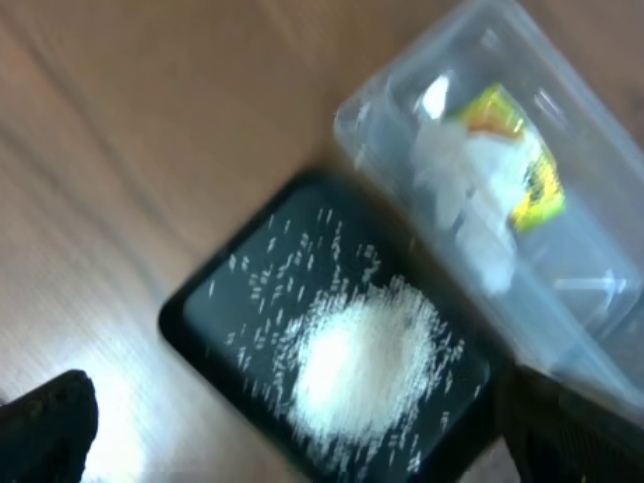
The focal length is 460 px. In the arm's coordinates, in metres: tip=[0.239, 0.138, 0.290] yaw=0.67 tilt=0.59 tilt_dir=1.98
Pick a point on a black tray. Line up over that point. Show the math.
Black tray: pixel (221, 295)
Spot straight below the gripper: (233, 309)
Error right in the picture ≈ -0.011 m
Error up in the picture ≈ 0.012 m
Picture right, in the arm's axes = (cos(yaw), sin(yaw)) = (cos(0.67), sin(0.67)) = (0.784, 0.621)
Picture up, in the arm's axes = (-sin(yaw), cos(yaw)) = (-0.621, 0.784)
Move = error right × picture right + error up × picture up = -0.011 × (0.784, 0.621) + 0.012 × (-0.621, 0.784) = (-0.016, 0.003) m
Goal = tip + move = (0.239, 0.138) + (-0.016, 0.003) = (0.223, 0.141) m
Length of the move = √((-0.016)² + 0.003²) = 0.016 m
Lined up to begin with (within 0.02 m)? 0.016 < 0.02, so yes
